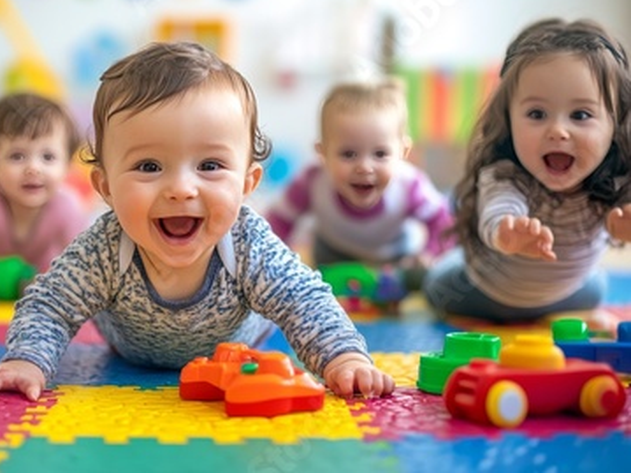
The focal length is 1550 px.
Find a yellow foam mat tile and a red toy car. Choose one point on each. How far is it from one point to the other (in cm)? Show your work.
Yellow foam mat tile: at (180, 417), depth ≈ 136.7 cm
Red toy car: at (531, 385), depth ≈ 133.0 cm
Offset in the image plane ≈ 30.4 cm
Depth offset = 136.7 - 133.0 = 3.7 cm
Straight-line distance = √(offset in the image plane² + depth offset²) = √(30.4² + 3.7²) = 30.6 cm
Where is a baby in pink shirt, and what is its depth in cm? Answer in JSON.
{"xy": [14, 196], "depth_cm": 216.8}
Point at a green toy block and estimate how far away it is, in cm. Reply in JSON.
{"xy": [454, 357], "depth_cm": 145.4}
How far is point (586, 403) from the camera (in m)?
1.339
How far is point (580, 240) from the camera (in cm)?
180.3
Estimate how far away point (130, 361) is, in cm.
165.1
